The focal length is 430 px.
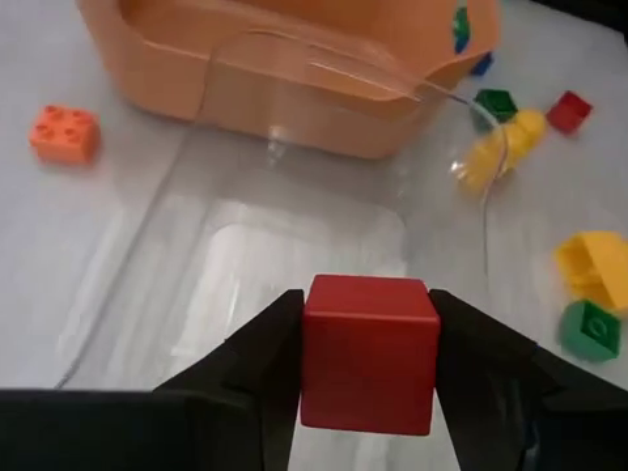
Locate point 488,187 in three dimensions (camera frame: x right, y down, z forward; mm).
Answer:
(148, -41, 359)

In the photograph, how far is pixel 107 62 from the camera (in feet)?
0.930

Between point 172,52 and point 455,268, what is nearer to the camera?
point 172,52

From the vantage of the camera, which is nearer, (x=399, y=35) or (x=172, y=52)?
(x=172, y=52)

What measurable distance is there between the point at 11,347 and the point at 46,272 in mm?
45

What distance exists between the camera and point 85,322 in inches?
9.47

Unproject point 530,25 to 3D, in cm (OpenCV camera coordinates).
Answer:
(27.1, -26.2, 52.7)

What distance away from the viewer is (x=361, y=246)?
0.310 m

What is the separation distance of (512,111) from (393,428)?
0.378m

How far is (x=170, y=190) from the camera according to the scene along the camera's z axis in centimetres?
29.5

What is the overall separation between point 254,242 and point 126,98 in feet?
0.507

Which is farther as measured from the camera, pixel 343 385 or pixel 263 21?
pixel 263 21

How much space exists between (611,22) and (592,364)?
19.90 inches

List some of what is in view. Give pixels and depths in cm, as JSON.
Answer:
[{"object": "small red cube", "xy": [369, 351], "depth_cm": 9.2}, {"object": "orange brick", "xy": [64, 132], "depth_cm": 27.2}]

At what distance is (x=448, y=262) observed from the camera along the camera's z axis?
322mm

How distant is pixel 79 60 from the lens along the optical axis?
33.2 centimetres

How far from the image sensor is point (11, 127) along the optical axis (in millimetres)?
289

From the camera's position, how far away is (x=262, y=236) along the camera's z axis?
0.295 m
